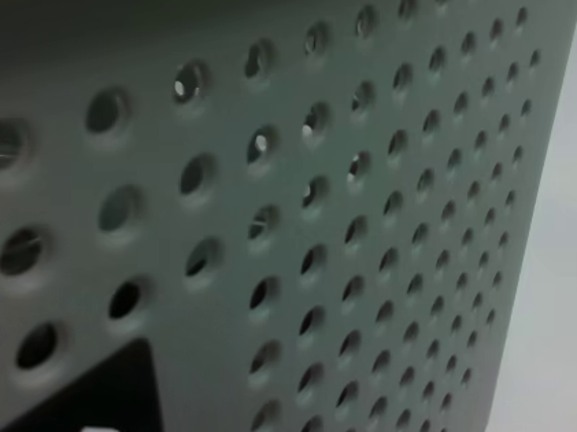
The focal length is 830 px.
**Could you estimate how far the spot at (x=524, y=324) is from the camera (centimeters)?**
28.5 cm

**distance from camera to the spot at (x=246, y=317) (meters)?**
0.104 m

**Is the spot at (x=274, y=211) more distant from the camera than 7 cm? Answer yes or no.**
Yes

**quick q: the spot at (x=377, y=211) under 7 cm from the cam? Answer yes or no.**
No

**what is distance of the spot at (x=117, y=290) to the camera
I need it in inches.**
3.4 in

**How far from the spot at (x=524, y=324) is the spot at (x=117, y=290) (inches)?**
8.8 in

